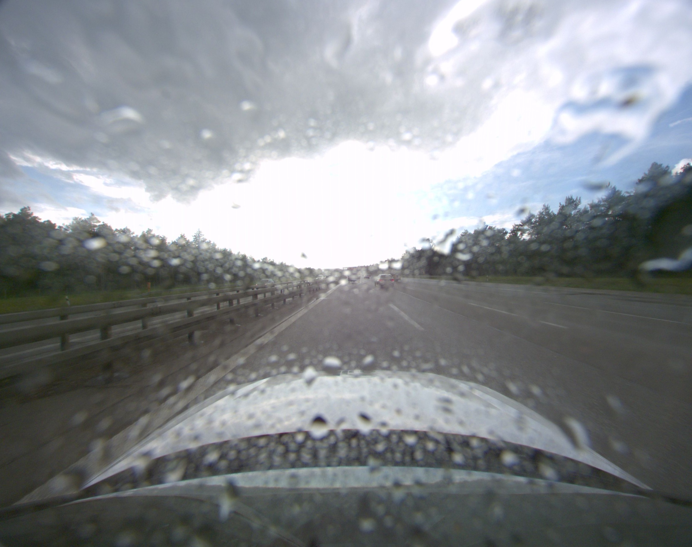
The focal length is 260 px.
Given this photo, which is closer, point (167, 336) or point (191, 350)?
point (167, 336)

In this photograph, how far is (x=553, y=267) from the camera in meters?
39.8

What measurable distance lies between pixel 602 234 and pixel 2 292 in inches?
3126

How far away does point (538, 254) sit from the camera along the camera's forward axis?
44.6 meters

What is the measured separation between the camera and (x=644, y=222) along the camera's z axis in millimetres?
27970

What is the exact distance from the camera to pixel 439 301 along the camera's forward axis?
1374cm

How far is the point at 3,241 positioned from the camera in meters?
35.6

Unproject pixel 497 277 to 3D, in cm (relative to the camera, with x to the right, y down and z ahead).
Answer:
(2755, 96, 4860)

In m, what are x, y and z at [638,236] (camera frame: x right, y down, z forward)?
(31.19, -3.79, 28.09)

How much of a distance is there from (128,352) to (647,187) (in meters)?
43.8

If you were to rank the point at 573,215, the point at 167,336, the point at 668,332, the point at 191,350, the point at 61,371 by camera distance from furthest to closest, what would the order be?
the point at 573,215, the point at 668,332, the point at 191,350, the point at 167,336, the point at 61,371

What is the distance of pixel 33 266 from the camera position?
38.8 m

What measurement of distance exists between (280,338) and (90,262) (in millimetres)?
60837

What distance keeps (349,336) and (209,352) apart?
308cm

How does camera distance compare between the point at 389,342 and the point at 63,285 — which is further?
the point at 63,285

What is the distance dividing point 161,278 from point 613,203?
8997 centimetres

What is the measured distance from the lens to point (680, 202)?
2591 centimetres

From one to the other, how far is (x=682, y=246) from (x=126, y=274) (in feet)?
285

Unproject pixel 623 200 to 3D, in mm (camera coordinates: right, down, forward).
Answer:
(35017, -9002, 33289)

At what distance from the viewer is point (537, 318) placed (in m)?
8.24

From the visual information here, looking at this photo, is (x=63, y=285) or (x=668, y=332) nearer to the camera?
(x=668, y=332)

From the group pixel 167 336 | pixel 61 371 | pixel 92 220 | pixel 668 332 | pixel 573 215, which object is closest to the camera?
pixel 61 371

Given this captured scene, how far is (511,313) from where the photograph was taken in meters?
9.40
